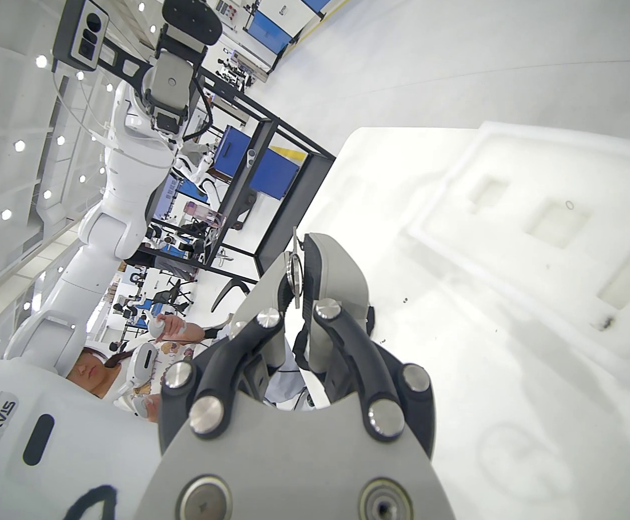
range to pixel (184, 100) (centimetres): 27
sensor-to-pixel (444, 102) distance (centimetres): 122
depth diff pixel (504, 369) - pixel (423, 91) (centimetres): -108
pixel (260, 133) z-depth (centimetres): 117
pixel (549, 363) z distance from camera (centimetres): 25
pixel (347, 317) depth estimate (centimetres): 8
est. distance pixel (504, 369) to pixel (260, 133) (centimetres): 129
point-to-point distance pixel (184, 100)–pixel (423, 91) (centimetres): 158
